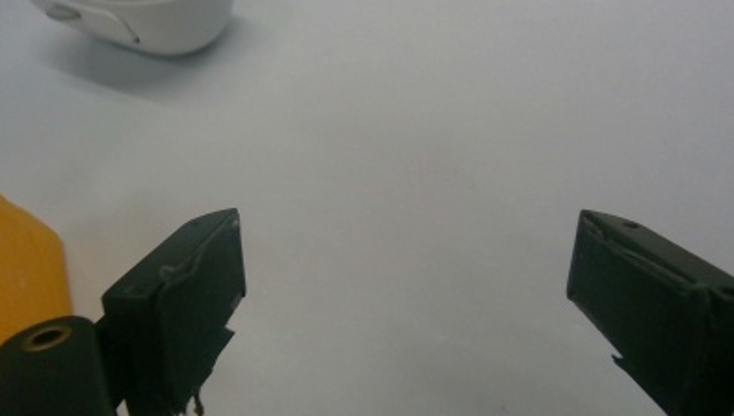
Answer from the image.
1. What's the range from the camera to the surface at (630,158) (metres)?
It's about 0.199 m away.
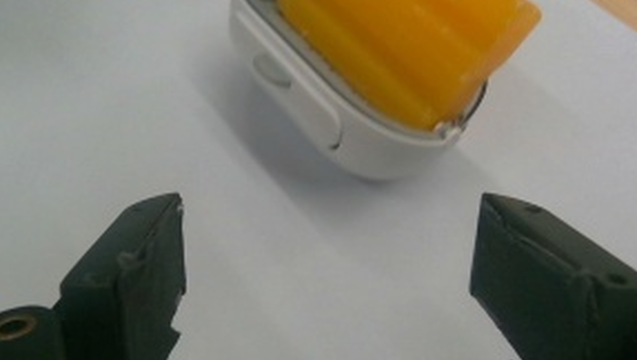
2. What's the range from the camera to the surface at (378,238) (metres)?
It's about 0.232 m away.
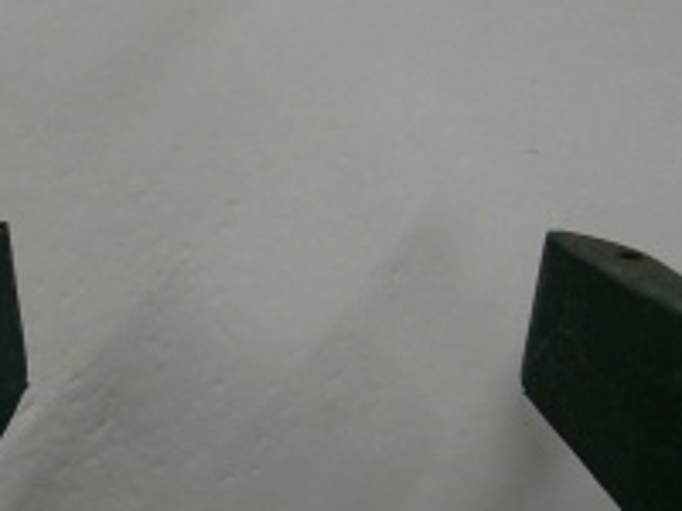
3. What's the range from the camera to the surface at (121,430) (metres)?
It's about 0.118 m away.
